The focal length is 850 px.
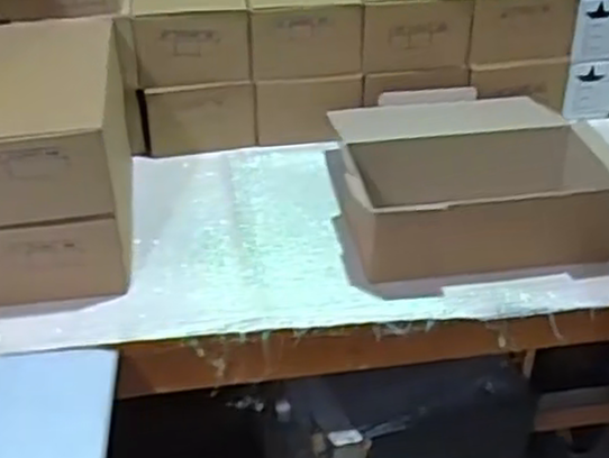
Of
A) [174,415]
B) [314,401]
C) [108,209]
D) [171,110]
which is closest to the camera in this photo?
[108,209]

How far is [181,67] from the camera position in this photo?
1.07 meters

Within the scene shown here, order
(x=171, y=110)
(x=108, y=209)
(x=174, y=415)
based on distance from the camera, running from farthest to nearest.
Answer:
(x=174, y=415)
(x=171, y=110)
(x=108, y=209)

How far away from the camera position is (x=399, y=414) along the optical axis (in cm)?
94.6

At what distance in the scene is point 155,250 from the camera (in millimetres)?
965

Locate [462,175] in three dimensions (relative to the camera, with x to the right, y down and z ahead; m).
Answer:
(0.187, -0.063, 1.006)

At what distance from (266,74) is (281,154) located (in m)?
0.11

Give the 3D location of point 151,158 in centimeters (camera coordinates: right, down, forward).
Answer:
(-20.1, -9.2, 111.5)

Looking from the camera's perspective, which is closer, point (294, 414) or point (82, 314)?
point (82, 314)

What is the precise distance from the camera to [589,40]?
1124 millimetres

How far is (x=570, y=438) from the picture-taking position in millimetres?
1283

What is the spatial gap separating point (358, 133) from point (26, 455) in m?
0.54

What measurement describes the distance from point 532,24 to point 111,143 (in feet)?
1.86

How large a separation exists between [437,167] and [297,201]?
0.575 feet

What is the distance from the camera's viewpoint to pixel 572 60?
1138 mm

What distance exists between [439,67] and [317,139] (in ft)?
0.62

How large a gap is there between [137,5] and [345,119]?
28.9 cm

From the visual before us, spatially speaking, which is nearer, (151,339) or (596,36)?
(151,339)

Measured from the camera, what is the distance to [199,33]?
1.04 m

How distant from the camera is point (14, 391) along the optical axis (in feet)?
2.56

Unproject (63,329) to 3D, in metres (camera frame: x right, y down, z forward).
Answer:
(-0.240, 0.100, 0.852)

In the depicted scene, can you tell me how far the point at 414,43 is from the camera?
3.541 feet

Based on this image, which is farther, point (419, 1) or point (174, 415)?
point (174, 415)
